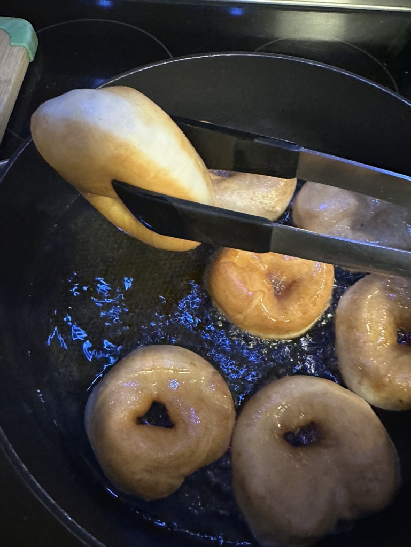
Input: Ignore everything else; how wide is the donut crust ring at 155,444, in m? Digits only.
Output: 0.080
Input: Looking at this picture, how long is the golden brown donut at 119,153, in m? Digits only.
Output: 0.093
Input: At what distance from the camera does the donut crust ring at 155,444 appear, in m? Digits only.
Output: 0.348
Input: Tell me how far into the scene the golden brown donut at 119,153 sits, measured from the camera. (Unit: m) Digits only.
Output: 0.314
